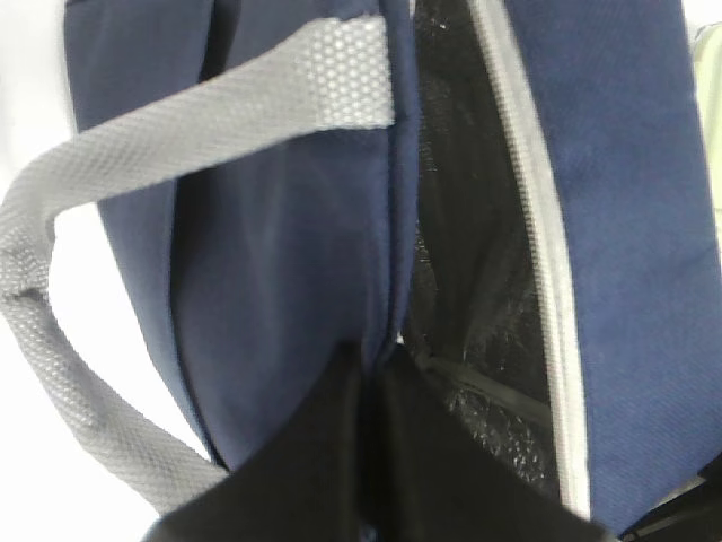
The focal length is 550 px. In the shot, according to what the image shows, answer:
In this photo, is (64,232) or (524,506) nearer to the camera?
(524,506)

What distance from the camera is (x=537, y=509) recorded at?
6.4 cm

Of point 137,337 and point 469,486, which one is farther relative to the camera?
point 137,337

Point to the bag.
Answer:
[283,226]

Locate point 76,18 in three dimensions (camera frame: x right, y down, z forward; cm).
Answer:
(-12.1, -9.9, 23.7)

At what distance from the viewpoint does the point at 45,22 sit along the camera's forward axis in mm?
250

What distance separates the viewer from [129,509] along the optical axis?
0.948 ft

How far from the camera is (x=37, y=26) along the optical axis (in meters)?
0.249

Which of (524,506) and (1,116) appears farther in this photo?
(1,116)

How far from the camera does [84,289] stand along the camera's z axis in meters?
0.269

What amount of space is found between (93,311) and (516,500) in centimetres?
25.4

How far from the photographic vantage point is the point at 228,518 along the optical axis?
0.059 meters

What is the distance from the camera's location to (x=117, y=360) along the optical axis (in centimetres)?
27.9

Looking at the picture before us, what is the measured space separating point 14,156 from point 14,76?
35 millimetres

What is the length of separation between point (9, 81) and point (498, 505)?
0.892ft

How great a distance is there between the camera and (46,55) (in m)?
0.252

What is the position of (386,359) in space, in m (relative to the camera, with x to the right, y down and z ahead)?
(0.005, 0.021, 0.110)
